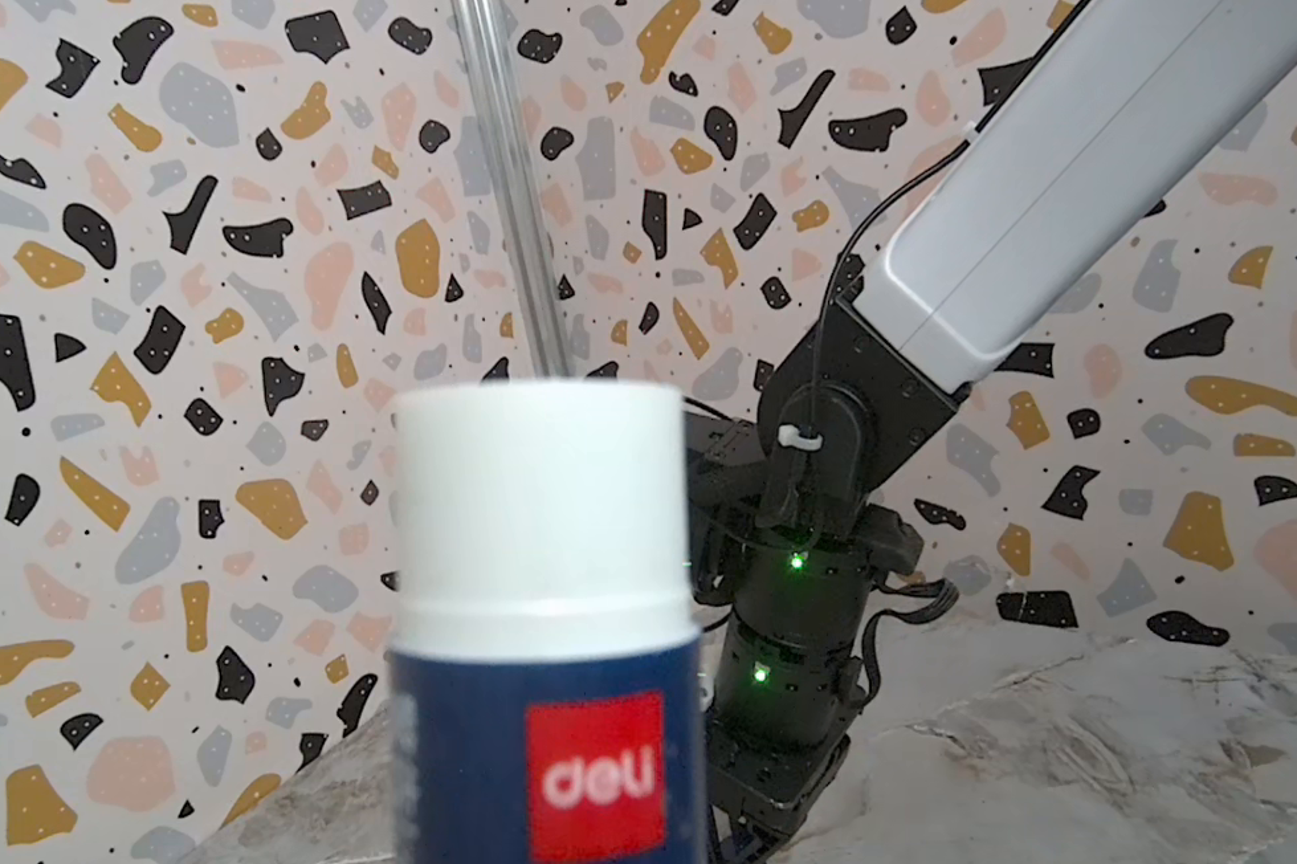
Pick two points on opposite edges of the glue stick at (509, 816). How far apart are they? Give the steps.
Physical size ≈ 2.3 cm
Opposite edges: (396, 819), (704, 812)
Size in the image = √((704 − 396)² + (819 − 812)²) = 308 px
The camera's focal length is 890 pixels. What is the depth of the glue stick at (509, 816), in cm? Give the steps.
Depth = focal length × physical size ÷ size in the image = 890 × 2.3 ÷ 308 = 6.6 cm
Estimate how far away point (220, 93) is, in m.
0.668
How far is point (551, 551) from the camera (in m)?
0.063
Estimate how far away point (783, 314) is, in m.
0.776
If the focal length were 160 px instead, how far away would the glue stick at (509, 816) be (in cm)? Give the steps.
Depth = focal length × physical size ÷ size in the image = 160 × 2.3 ÷ 308 = 1.2 cm
